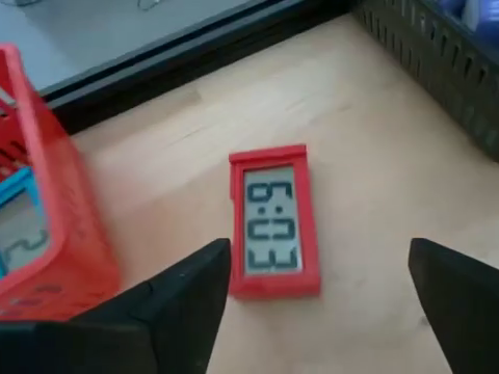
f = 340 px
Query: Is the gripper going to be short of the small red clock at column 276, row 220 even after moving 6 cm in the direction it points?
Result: no
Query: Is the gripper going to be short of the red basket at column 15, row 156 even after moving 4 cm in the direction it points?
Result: yes
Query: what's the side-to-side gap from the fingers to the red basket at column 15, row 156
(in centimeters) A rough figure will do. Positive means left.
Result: 14
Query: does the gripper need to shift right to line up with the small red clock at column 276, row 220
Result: no
